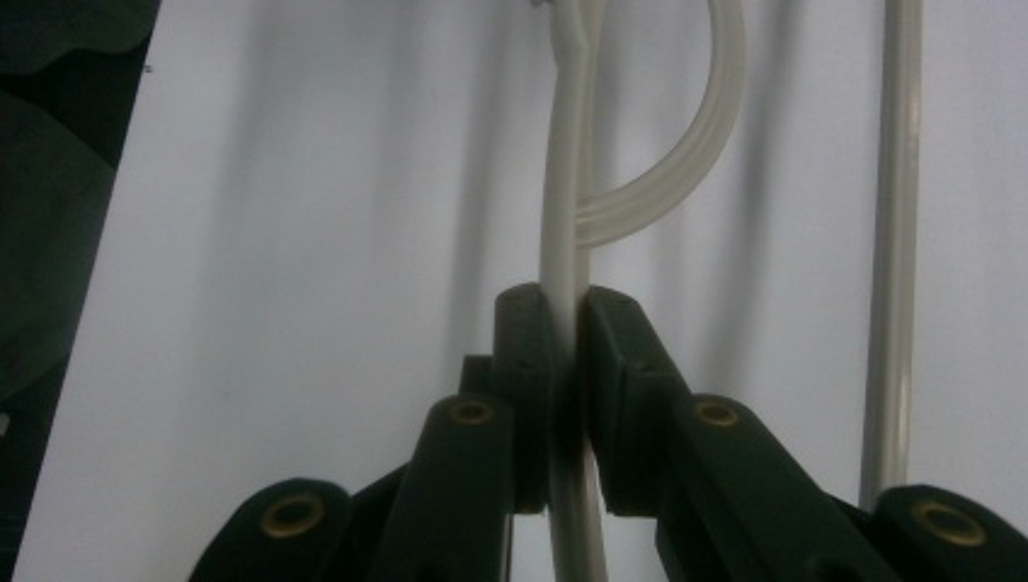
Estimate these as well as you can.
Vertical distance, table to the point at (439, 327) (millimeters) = 0
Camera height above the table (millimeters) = 181
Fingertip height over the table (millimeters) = 70
